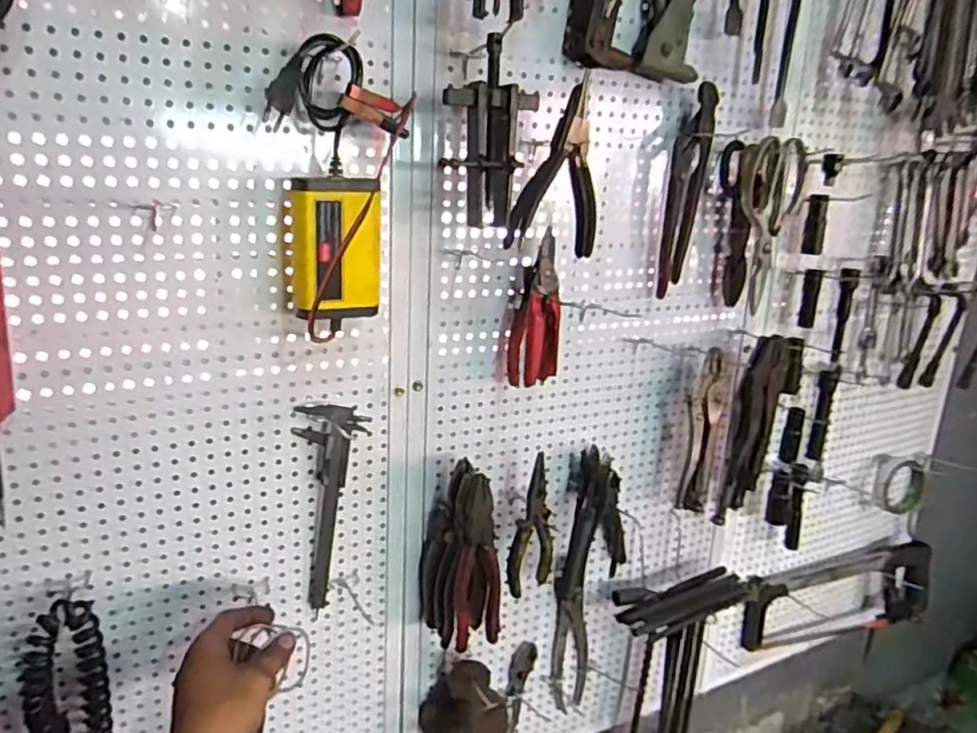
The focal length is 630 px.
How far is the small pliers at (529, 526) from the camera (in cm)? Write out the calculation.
Edges: (542, 452), (516, 599)
True size parallel to the image plane ≈ 17.0 cm
Size in the image = sqrt((542 - 516)^2 + (599 - 452)^2) = 149 px
Depth = focal length * true size / size in the image = 630 * 17.0 / 149 = 71.9 cm
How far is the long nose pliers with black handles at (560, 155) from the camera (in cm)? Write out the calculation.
Edges: (587, 77), (506, 248)
True size parallel to the image plane ≈ 18.3 cm
Size in the image = sqrt((587 - 506)^2 + (248 - 77)^2) = 189 px
Depth = focal length * true size / size in the image = 630 * 18.3 / 189 = 61.0 cm
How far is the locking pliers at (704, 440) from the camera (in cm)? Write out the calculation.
Edges: (714, 347), (693, 513)
True size parallel to the image plane ≈ 21.0 cm
Size in the image = sqrt((714 - 693)^2 + (513 - 347)^2) = 167 px
Depth = focal length * true size / size in the image = 630 * 21.0 / 167 = 79.2 cm
